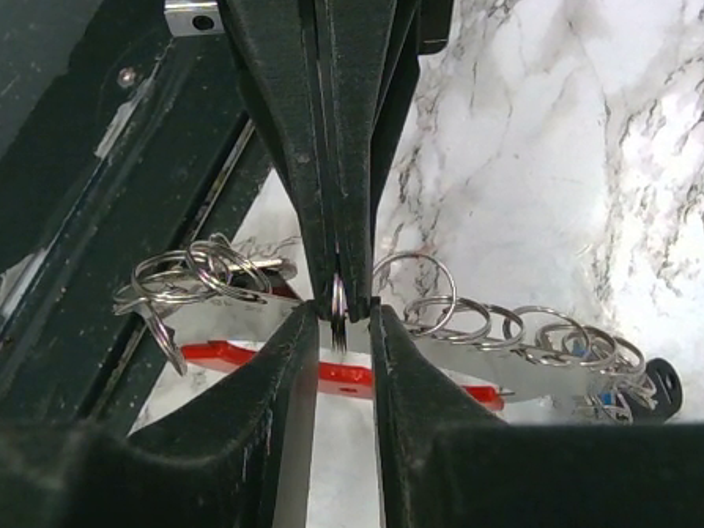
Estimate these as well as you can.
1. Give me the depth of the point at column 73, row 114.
13.9 in
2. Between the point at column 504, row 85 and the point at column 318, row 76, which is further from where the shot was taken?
the point at column 504, row 85
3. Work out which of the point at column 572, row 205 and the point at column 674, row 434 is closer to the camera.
the point at column 674, row 434
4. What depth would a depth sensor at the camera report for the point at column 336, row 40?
4.6 in
